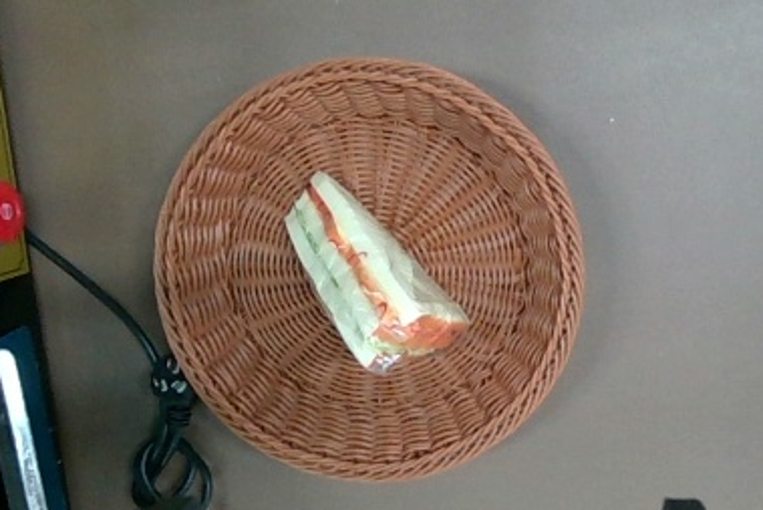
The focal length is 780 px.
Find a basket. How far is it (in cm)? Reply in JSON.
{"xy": [230, 351], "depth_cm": 56.4}
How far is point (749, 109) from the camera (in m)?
0.569
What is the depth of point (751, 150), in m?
0.574
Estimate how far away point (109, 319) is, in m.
0.591
